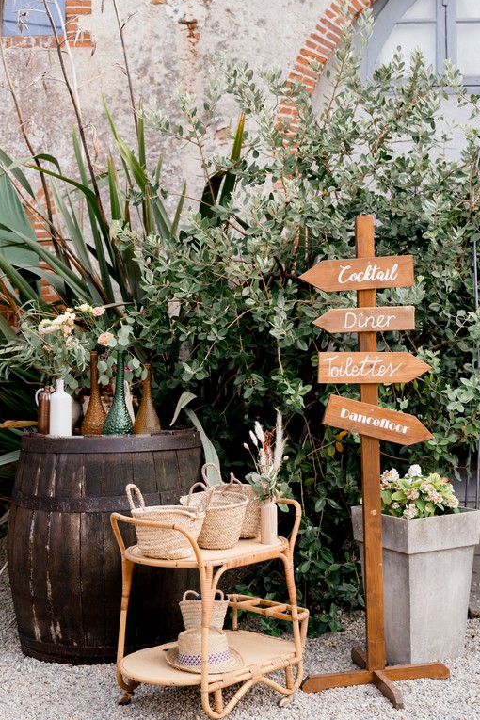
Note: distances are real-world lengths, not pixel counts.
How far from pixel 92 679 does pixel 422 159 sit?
8.06ft

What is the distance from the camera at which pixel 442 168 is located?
11.1 ft

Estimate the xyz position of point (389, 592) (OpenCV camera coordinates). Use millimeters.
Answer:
(562, 876, 2894)

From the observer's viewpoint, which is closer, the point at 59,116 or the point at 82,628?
the point at 82,628

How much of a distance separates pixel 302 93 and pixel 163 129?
2.08ft

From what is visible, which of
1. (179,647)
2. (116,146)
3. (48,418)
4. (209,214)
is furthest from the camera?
(116,146)

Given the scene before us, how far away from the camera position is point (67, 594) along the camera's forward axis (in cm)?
278

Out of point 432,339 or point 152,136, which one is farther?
point 152,136

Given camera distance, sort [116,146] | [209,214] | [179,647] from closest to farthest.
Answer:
[179,647], [209,214], [116,146]

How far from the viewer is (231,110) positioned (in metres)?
4.78

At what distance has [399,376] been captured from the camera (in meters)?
2.62

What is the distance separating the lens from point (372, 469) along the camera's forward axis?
2699 mm

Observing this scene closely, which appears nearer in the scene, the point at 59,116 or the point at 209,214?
the point at 209,214

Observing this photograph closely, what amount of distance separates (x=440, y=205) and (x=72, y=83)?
9.05ft

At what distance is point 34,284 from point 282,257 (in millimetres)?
1523

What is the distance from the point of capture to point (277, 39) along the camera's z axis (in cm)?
481

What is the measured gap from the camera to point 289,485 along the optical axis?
353 cm

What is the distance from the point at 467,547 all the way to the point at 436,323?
1030 millimetres

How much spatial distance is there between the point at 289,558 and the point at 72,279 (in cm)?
163

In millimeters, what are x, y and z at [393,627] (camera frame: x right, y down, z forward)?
(575, 998, 2866)

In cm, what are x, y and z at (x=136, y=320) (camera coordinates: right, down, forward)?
(-44, -17, 325)

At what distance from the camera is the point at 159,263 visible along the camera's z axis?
10.9 ft

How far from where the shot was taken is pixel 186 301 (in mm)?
3301
